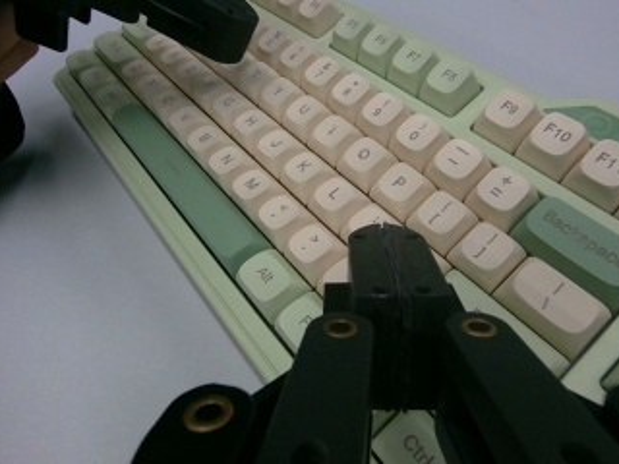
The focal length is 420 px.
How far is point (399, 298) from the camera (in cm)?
7.6
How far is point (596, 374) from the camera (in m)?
0.111
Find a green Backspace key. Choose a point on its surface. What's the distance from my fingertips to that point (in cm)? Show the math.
Where the fingertips would meet: at (378, 256), depth ≈ 11.2 cm
Green Backspace key: at (583, 254), depth ≈ 12.0 cm
Ahead = object depth - fingertip depth = 12.0 - 11.2 = 0.8 cm
Right of the fingertips ≈ 5.9 cm
Down from the fingertips ≈ 0.0 cm
Total distance = √(ahead² + right² + down²) = √(0.8² + 5.9² + 0.0²) = 6.0 cm
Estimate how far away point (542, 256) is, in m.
0.126
